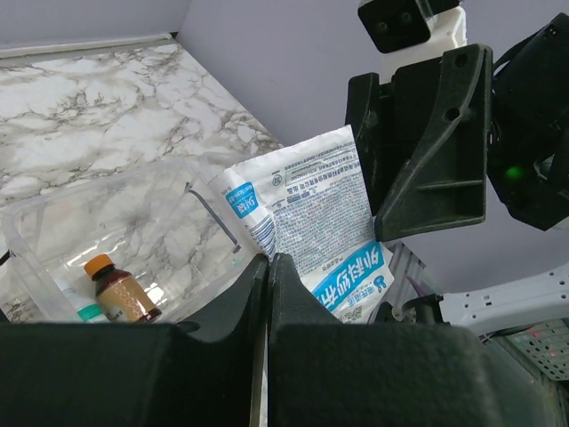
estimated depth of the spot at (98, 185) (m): 0.354
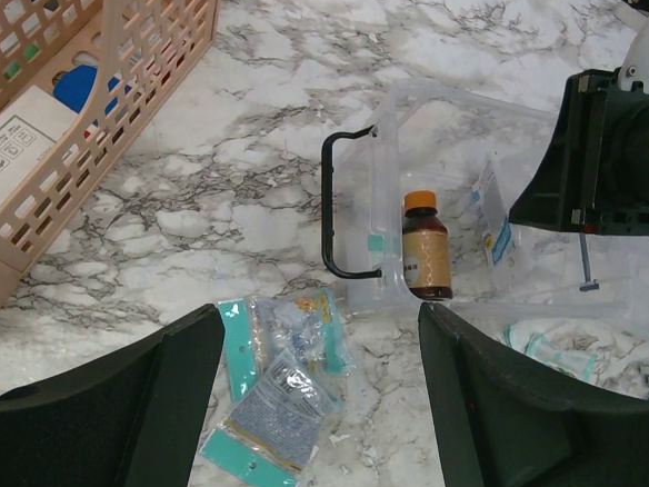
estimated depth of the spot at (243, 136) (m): 0.388
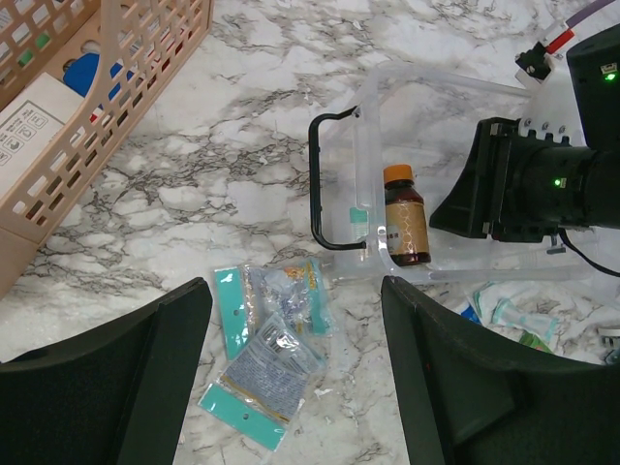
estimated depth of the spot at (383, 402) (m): 0.364
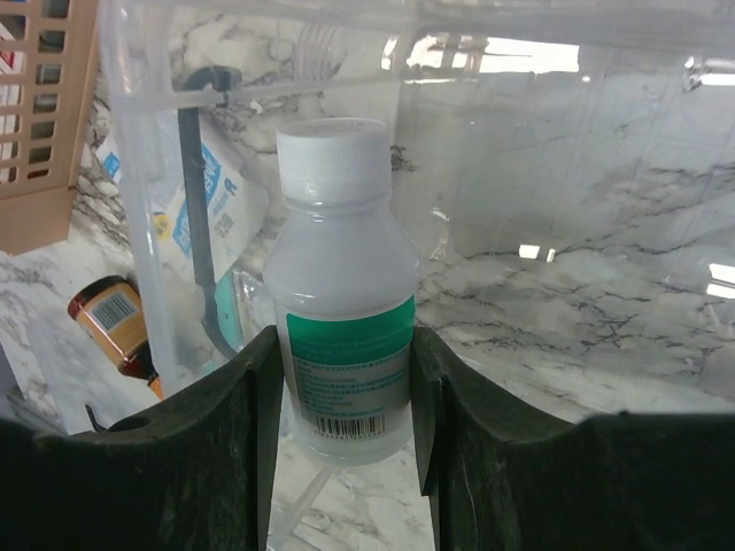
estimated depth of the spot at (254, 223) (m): 0.245
